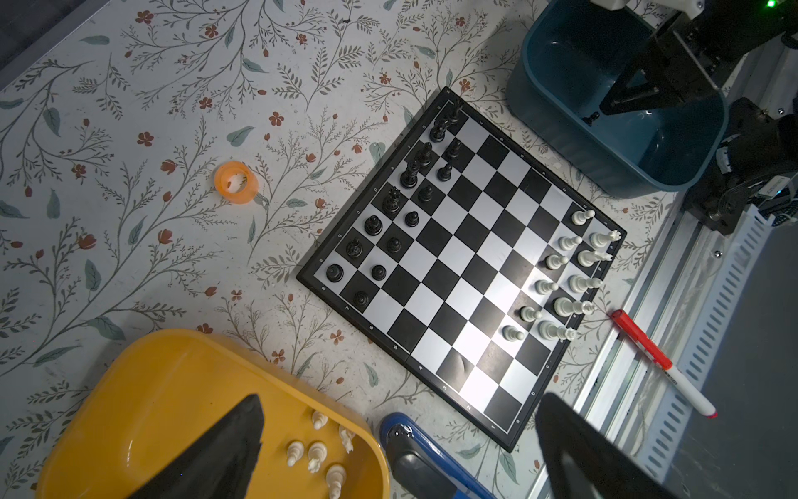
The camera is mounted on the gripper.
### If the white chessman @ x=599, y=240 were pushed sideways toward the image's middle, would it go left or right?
left

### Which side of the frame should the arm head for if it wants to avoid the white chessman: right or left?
left

